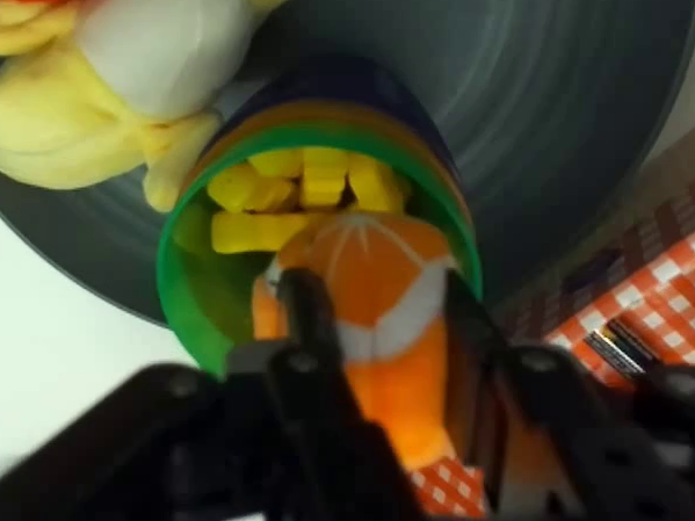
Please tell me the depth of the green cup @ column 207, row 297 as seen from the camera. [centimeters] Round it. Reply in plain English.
The z-distance from the camera to the green cup @ column 207, row 297 is 23 cm.
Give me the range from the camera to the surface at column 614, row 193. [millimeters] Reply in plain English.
In this image, the depth of the surface at column 614, row 193 is roughly 285 mm.
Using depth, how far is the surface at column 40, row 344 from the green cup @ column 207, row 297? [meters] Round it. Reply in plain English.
Measured point to point, the surface at column 40, row 344 and the green cup @ column 207, row 297 are 0.18 m apart.
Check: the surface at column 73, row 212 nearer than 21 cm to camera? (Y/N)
N.
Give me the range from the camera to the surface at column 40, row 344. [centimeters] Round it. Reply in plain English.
The surface at column 40, row 344 sits 37 cm from the camera.
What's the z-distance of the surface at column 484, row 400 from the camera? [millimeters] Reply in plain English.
Along the camera's viewing axis, the surface at column 484, row 400 is 138 mm out.
